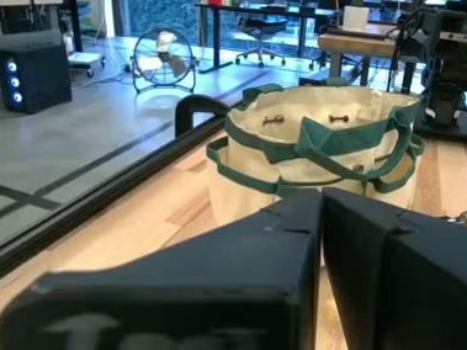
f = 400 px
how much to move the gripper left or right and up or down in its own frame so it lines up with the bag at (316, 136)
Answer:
Right 11 mm, then down 40 mm.
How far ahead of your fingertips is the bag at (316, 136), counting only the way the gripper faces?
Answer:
Roughly 170 mm.
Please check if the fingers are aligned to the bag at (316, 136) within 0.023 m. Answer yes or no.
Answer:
no
